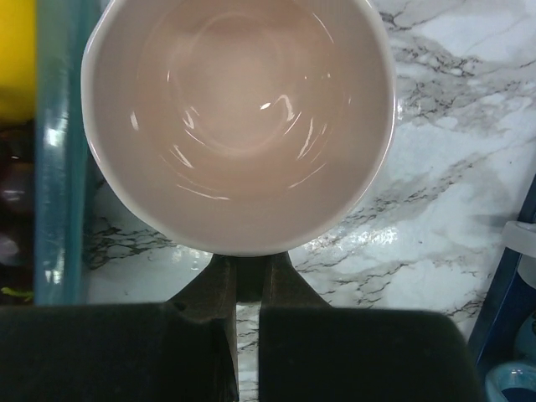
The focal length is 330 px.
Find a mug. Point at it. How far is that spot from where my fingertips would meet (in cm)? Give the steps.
Where the fingertips would meet: pixel (256, 246), depth ≈ 14.9 cm
Mug: pixel (222, 190), depth ≈ 12.6 cm
Forward = object depth - fingertip depth = 12.6 - 14.9 = -2.3 cm
Right of the fingertips ≈ -1.2 cm
Down from the fingertips ≈ -2.4 cm
Total distance = √(forward² + right² + down²) = √((-2.3)² + (-1.2)² + (-2.4)²) = 3.5 cm
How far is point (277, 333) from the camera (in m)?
0.032
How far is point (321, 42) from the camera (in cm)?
11.8
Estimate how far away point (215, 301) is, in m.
0.079
